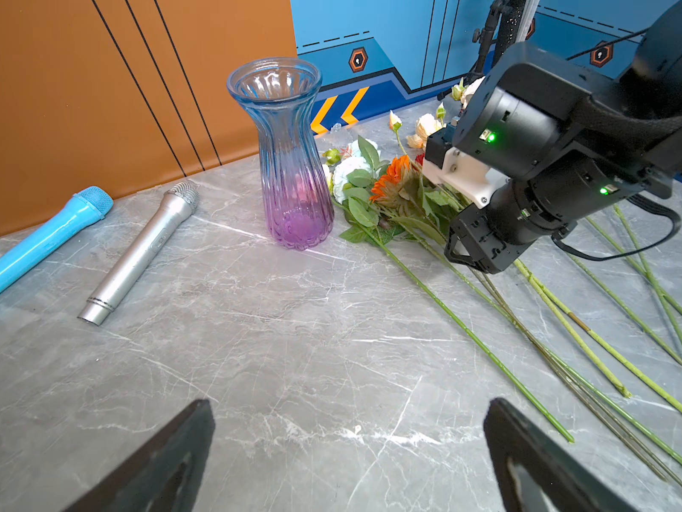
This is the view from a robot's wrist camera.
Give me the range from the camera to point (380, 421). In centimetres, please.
30.6 centimetres.
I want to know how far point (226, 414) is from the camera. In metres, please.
Roughly 0.319 metres from the viewpoint.
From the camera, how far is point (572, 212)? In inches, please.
I'd estimate 8.2 inches.
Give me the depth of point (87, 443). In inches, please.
It's roughly 12.2 inches from the lens.
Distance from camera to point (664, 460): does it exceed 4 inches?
yep
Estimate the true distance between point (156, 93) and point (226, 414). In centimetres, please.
Roughly 48.7 centimetres.
